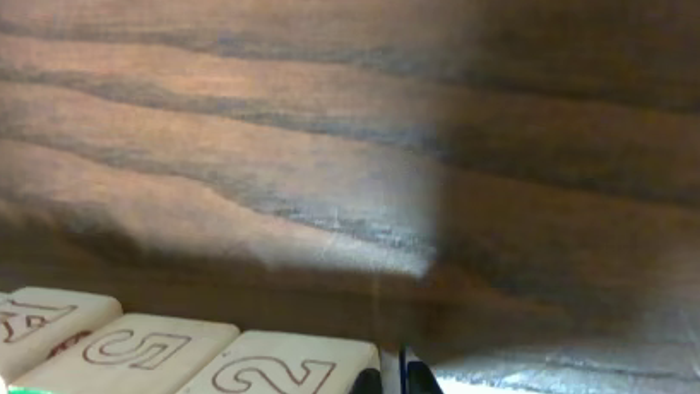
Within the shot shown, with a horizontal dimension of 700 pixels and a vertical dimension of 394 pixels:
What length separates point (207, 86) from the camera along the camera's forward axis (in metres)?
0.106

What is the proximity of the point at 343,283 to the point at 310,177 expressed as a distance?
0.021 metres

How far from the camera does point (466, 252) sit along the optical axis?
0.096m

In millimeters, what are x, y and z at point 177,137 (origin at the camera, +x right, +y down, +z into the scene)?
(-34, -12, 111)

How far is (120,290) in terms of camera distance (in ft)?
0.413

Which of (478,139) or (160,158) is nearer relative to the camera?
(478,139)

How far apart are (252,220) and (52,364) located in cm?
4.5

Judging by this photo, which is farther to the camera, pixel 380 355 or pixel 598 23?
pixel 380 355

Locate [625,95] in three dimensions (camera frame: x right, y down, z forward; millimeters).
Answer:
(41, -15, 81)

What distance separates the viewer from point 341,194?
10.1cm

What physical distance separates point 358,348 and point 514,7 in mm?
65

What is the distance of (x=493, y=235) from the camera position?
3.67 inches

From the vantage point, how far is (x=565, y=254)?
0.090 m

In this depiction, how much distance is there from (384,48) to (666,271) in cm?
5.8

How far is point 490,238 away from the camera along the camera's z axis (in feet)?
0.307

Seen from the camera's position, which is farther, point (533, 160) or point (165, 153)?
point (165, 153)

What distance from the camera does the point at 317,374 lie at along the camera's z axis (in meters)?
0.097

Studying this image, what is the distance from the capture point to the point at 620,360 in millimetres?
91

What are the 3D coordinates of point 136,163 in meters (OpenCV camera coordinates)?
(-0.044, -0.007, 0.116)

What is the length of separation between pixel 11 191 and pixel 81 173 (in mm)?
22

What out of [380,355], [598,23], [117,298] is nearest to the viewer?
[598,23]

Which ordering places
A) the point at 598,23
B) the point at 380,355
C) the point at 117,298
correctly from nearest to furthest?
the point at 598,23
the point at 380,355
the point at 117,298

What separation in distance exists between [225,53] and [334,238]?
39mm
